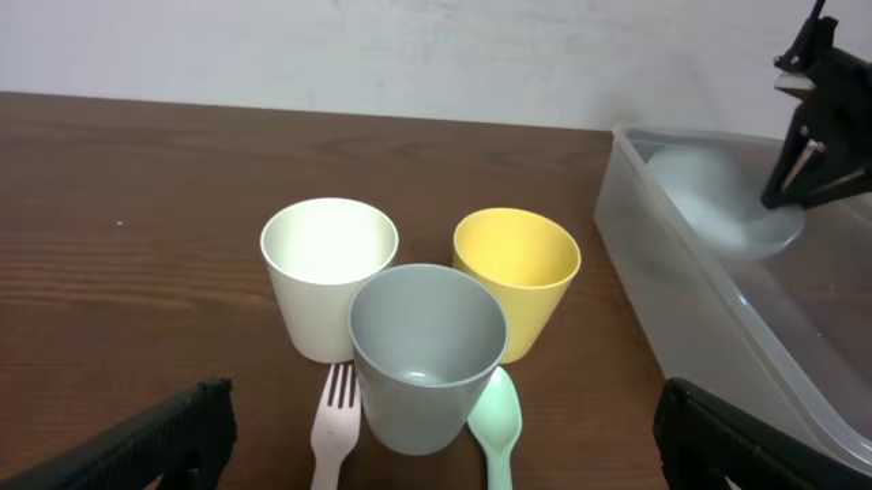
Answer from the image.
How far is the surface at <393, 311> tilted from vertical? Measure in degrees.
7 deg
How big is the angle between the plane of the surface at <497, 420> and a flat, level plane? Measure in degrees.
5 deg
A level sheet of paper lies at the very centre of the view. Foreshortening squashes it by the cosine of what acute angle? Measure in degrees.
52 deg
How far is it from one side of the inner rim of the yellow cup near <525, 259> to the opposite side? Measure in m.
0.07m
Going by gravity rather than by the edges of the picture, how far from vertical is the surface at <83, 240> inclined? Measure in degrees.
90 deg
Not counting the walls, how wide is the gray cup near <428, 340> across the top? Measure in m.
0.07m
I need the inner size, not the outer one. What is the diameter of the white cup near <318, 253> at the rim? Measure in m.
0.07m
